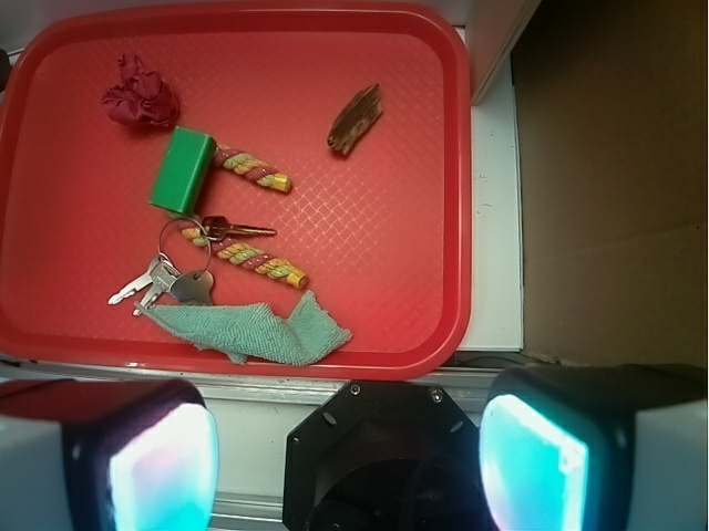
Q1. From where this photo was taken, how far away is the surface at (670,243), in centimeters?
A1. 14.9 centimeters

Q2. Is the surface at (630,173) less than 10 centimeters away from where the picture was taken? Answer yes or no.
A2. no

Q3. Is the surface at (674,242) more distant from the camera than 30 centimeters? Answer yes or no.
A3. no

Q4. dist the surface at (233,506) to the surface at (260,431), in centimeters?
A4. 6.3 centimeters

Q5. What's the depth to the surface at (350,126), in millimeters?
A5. 289 millimeters

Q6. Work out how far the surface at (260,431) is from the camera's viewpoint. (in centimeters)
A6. 27.8 centimeters

